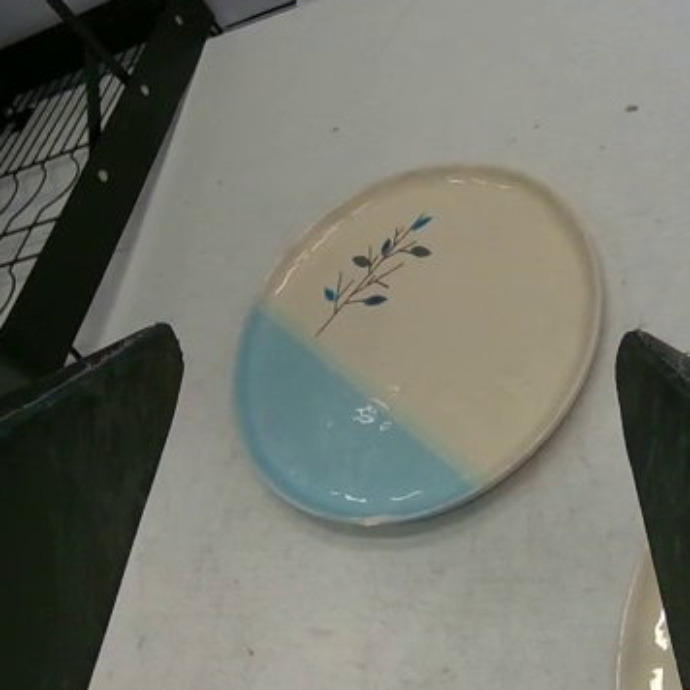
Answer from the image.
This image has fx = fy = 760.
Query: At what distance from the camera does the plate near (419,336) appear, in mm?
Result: I'd say 391 millimetres.
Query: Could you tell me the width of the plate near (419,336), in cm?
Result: Somewhere near 20.4 centimetres.
